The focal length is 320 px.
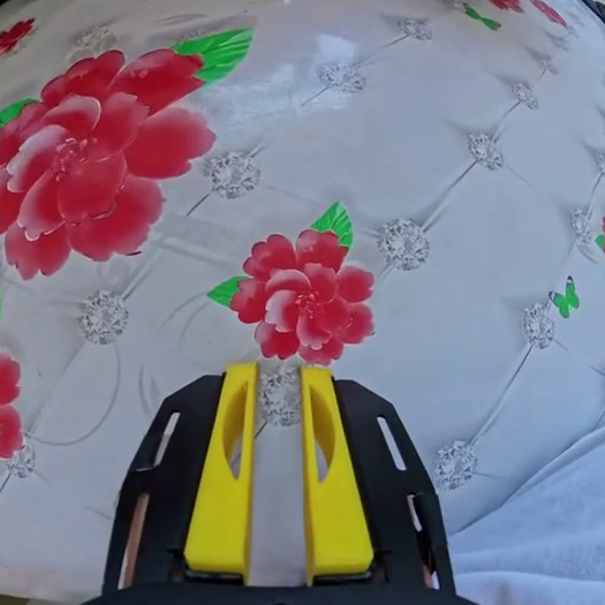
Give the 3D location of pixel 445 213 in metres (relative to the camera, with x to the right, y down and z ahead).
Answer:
(0.097, -0.064, 0.210)

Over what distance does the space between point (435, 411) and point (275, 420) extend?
0.10m

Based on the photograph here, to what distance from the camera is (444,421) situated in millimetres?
186

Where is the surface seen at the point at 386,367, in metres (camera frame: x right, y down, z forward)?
(0.051, 0.038, 0.188)

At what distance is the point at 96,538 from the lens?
0.494ft

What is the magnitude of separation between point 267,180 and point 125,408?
0.17 meters

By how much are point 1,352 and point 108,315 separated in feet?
0.31

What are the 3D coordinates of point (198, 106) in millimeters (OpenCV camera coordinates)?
(-70, -141, 205)

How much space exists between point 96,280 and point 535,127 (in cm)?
38.2

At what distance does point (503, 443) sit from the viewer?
0.19 m

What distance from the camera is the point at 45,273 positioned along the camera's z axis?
0.18m

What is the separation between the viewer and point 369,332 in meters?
0.19

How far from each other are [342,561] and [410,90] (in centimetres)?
29.2

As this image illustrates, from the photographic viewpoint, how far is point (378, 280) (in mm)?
197

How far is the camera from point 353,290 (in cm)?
19.4

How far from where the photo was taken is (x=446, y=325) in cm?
19.7

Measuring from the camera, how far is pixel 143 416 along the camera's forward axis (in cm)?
17.0

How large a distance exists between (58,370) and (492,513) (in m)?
0.32
